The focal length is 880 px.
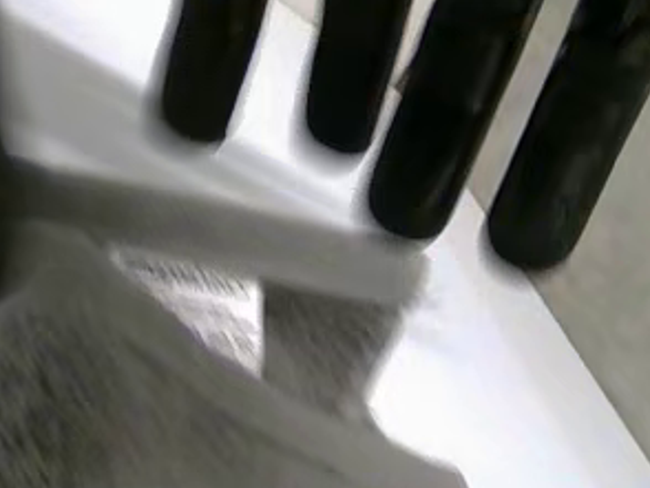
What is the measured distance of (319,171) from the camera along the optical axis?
53.1cm

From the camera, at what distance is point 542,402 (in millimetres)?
562

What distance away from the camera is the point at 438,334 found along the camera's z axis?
50.8 cm

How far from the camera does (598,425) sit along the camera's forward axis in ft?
2.03

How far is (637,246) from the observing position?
0.71 meters
